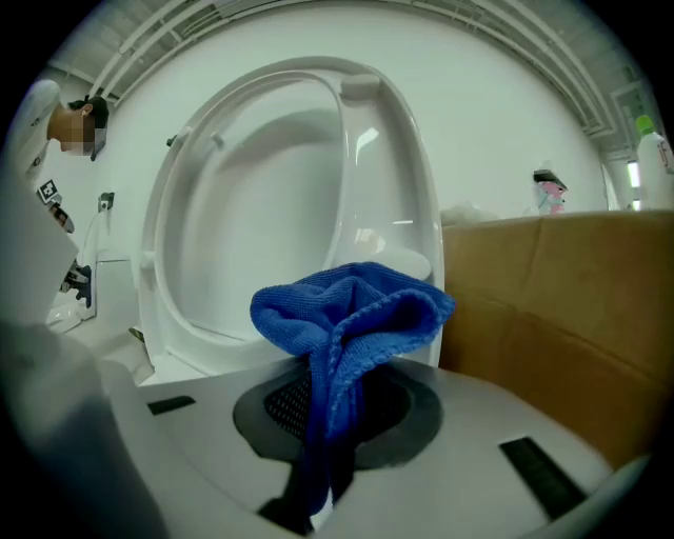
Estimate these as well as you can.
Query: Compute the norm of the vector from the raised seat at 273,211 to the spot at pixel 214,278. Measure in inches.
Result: 5.3 inches.
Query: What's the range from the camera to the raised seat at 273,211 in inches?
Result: 7.7 inches.
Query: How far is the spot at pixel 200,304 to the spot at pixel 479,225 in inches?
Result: 14.5 inches.
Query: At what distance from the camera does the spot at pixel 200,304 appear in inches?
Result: 8.0 inches.
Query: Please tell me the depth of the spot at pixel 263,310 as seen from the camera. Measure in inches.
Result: 3.9 inches.
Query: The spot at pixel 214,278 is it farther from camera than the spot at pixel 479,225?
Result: Yes.
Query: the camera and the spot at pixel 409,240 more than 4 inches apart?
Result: Yes.
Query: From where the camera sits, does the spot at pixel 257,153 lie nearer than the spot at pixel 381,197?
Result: No.
